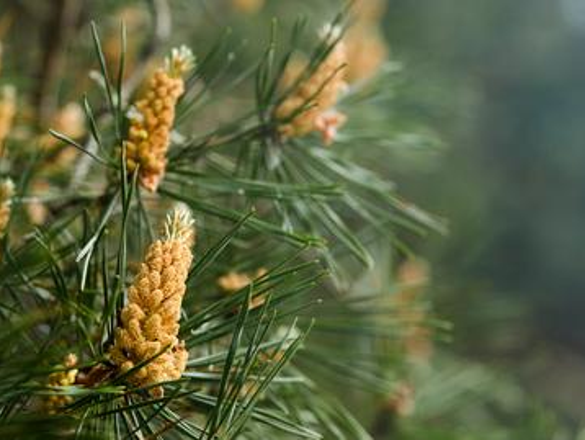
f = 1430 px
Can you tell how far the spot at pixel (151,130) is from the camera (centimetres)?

Depth: 38.7 cm.

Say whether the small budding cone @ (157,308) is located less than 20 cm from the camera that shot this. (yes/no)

No.

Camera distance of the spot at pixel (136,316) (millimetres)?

337 mm or so.

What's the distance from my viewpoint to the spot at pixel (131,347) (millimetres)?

About 337 mm from the camera.

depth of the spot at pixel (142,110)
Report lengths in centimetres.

Depth: 38.7 cm.

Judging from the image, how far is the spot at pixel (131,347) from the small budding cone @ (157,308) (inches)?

It's about 0.4 in.

